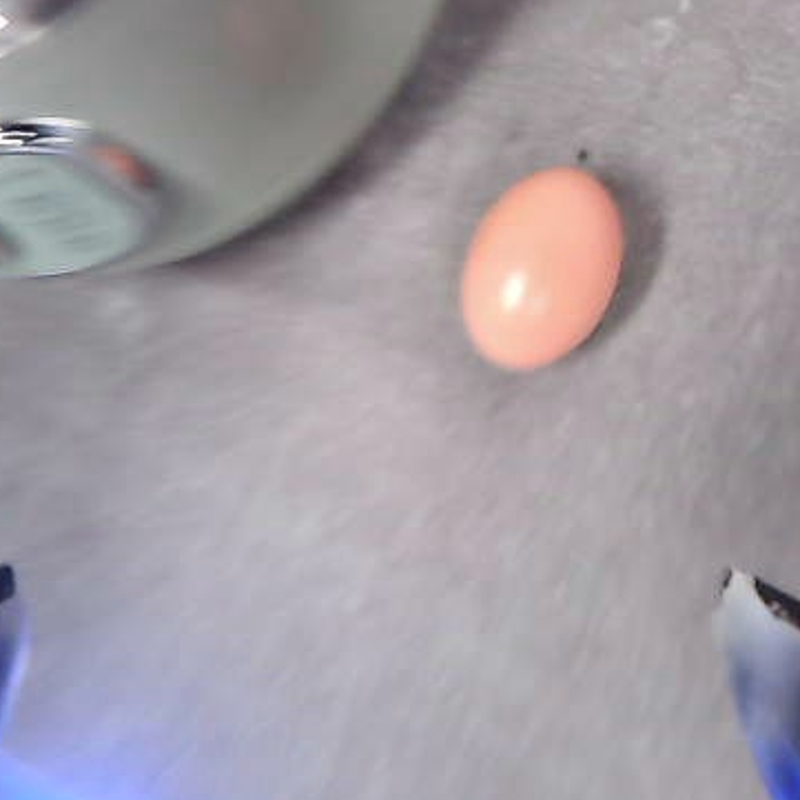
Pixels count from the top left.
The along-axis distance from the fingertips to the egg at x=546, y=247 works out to 6 inches.
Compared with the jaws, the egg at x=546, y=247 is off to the right.
